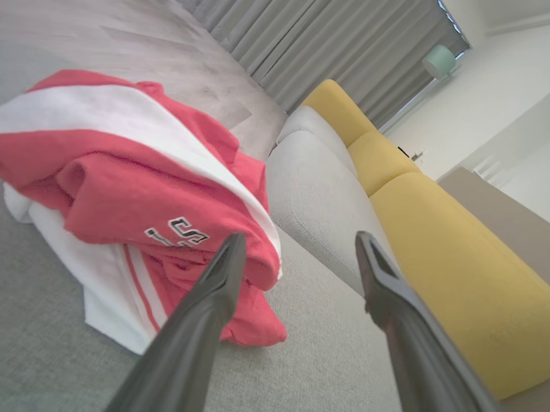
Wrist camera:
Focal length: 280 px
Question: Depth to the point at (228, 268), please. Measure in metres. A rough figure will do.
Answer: Approximately 0.09 m.

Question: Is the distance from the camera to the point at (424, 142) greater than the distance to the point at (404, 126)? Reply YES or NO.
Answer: NO

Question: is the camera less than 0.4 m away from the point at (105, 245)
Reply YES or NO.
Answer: YES

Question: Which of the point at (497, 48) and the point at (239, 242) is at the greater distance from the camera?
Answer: It would be the point at (497, 48).

